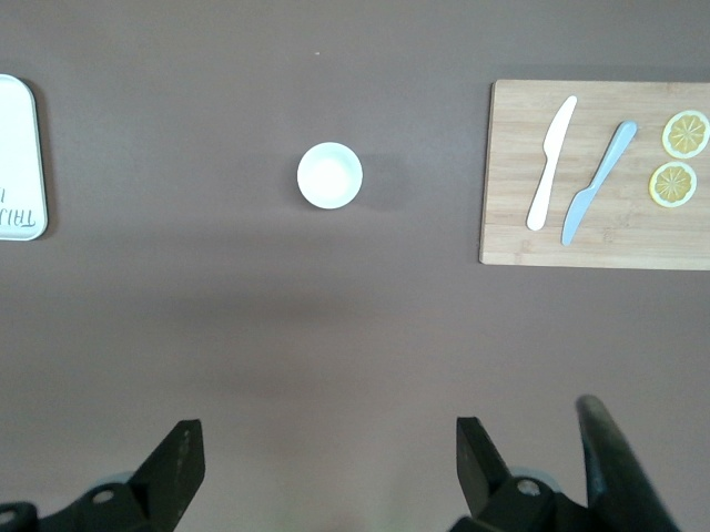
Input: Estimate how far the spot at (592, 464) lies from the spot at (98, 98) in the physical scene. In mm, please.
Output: 676 millimetres
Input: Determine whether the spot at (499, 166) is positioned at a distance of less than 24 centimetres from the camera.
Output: No
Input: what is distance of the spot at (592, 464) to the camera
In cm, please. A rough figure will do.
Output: 11 centimetres
